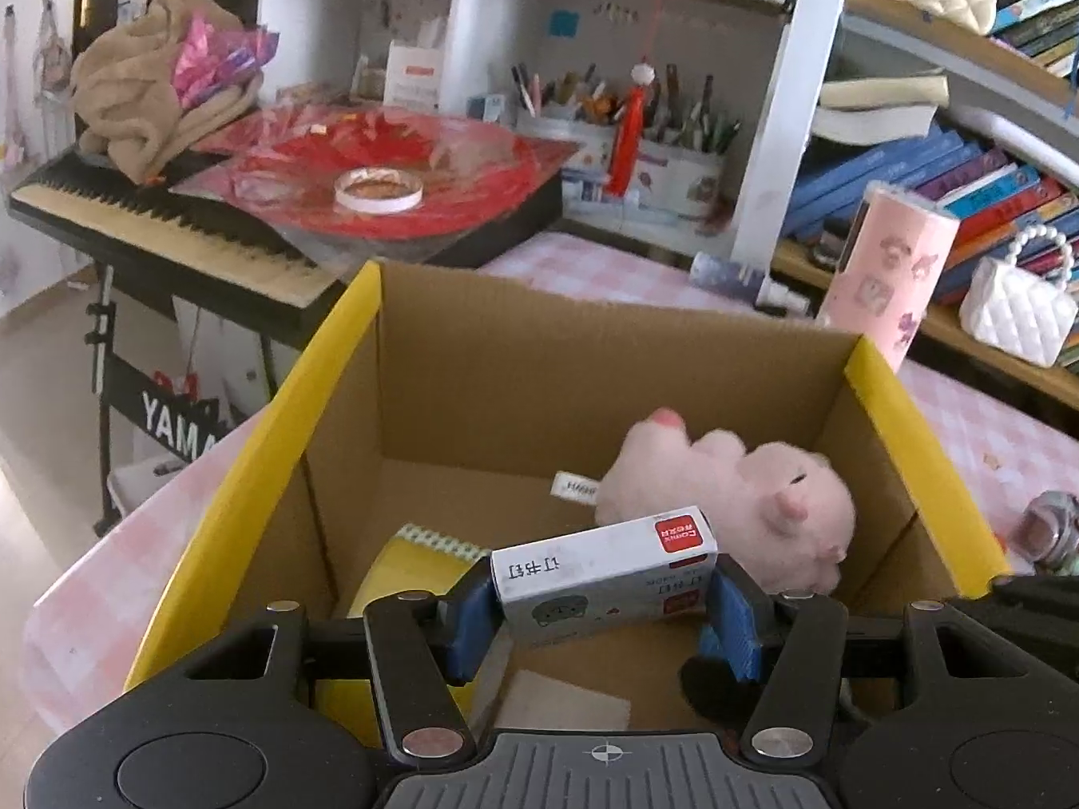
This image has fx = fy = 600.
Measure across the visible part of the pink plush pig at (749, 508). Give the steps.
Physical size ≈ 10.2 cm
Endpoints: (615, 462), (849, 542)
Size in pixels = √((849 − 615)² + (542 − 462)²) = 247 px
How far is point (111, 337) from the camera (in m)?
0.854
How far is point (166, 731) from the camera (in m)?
0.050
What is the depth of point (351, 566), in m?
0.251
